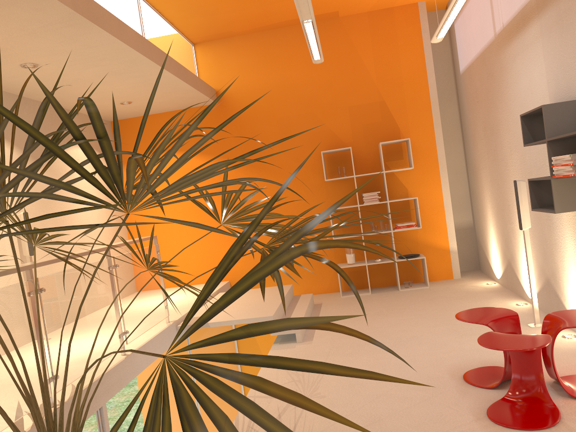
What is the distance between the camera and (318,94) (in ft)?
23.2

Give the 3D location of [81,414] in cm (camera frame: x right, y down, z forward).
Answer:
(-88, 84, 212)

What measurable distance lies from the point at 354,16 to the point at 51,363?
5850 mm

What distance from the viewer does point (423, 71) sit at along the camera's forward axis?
6.88m

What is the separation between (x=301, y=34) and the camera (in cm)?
706

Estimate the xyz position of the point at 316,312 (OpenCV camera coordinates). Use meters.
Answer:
(0.35, 1.19, 6.13)

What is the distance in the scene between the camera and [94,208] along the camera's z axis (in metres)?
1.43

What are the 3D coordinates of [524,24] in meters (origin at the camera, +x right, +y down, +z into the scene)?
(2.07, -1.67, 4.36)

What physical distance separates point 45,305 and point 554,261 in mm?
4085

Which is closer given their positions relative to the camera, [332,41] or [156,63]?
[156,63]

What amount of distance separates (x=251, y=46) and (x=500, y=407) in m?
5.78

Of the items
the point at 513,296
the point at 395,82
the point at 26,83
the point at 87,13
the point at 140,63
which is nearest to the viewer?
the point at 26,83

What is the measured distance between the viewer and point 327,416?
0.86 m

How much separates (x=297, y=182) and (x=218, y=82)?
1854 mm

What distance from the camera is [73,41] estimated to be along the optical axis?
161 inches

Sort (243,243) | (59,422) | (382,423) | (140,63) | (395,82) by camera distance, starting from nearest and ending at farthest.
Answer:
1. (243,243)
2. (59,422)
3. (382,423)
4. (140,63)
5. (395,82)

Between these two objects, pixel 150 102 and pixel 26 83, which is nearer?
pixel 26 83

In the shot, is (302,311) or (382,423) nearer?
(382,423)

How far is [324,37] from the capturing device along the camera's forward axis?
7022 mm

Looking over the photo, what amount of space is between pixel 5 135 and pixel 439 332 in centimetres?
474

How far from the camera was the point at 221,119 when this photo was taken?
7.27 meters

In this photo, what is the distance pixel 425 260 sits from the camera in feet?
21.7

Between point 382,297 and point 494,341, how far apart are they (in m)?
3.58
